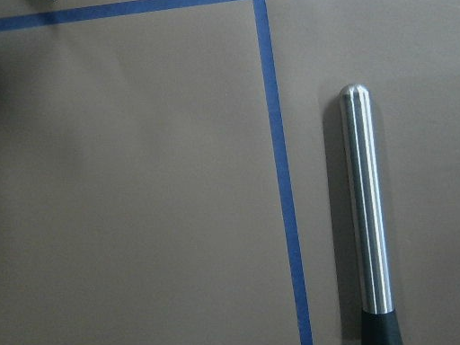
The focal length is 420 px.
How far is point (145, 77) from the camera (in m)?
0.320
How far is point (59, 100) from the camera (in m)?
0.317
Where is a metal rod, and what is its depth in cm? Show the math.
Location: (355, 95)
Opposite edges: (354, 84), (378, 313)
Size in the image = √((378 − 354)² + (313 − 84)²) = 230 px
Physical size ≈ 17.4 cm
Distance = focal length × physical size ÷ size in the image = 420 × 17.4 ÷ 230 = 31.8 cm
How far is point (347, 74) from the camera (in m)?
0.328
